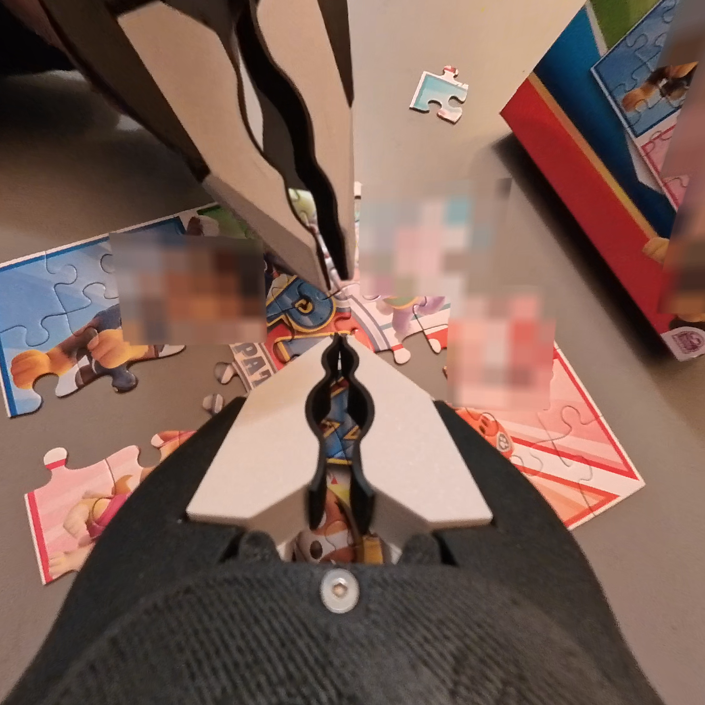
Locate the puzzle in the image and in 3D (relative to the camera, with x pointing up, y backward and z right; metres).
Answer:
(582, 188), at (0.089, -0.191, 0.127)

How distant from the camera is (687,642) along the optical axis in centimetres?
14.4

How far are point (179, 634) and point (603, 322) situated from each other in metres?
0.23

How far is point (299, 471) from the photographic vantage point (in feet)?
0.23

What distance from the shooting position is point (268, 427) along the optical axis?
0.273 feet

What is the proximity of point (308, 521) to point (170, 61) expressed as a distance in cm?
13.5

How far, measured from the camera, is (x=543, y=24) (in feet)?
0.90

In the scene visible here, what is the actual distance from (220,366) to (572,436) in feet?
0.60

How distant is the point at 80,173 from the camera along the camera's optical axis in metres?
0.18

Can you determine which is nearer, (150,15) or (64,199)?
(150,15)

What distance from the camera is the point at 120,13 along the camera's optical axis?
0.304ft

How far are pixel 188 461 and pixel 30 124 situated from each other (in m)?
0.25

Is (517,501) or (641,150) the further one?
(641,150)

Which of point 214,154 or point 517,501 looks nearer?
point 517,501

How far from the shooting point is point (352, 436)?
155mm

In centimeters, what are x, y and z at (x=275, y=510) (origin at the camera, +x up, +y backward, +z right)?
(-3.3, -6.4, -1.6)

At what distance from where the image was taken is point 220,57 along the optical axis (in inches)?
4.14

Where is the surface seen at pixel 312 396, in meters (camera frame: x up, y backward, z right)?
(-0.014, -0.095, -0.012)
